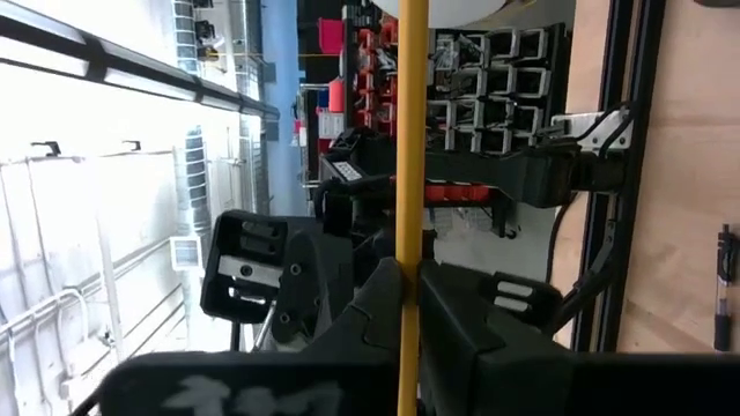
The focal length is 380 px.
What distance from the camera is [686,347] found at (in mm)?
427

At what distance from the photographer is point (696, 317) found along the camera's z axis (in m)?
0.414

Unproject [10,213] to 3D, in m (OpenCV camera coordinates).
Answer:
(-2.030, 0.012, 2.086)

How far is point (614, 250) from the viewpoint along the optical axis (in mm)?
509

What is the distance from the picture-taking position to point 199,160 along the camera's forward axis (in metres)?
3.592

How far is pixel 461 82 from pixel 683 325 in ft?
6.016

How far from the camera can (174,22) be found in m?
3.292

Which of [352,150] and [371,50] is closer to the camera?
[352,150]

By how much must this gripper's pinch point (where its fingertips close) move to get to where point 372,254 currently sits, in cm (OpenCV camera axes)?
(-1.0, 0.4, 8.6)

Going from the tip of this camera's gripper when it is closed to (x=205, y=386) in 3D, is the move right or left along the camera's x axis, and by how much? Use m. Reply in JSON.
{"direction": "left", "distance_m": 0.026}

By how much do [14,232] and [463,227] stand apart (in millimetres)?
2916

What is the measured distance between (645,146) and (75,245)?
10.439 ft

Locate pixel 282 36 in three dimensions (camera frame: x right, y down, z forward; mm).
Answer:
(-1053, -2071, 4410)

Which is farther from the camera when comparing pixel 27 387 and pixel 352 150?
pixel 27 387

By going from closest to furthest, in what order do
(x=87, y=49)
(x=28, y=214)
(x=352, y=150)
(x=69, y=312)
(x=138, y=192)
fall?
(x=352, y=150), (x=87, y=49), (x=28, y=214), (x=69, y=312), (x=138, y=192)

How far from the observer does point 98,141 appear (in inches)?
105.09

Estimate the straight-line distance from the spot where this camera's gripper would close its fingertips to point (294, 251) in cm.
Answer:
7.8

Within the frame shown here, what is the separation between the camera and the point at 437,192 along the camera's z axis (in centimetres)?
253.3

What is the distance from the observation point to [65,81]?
7.775ft

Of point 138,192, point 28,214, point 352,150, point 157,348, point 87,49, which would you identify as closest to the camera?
point 352,150

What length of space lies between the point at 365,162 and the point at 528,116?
1737 mm

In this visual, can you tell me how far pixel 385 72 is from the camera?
201.5 cm

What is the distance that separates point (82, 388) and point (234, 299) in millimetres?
3335

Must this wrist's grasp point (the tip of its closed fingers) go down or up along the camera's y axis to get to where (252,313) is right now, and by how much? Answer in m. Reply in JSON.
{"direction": "down", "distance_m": 0.035}

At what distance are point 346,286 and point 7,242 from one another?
2803 mm

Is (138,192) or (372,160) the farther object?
(138,192)

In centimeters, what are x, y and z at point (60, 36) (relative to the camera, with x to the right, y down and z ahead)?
(-117.3, -66.0, 139.8)
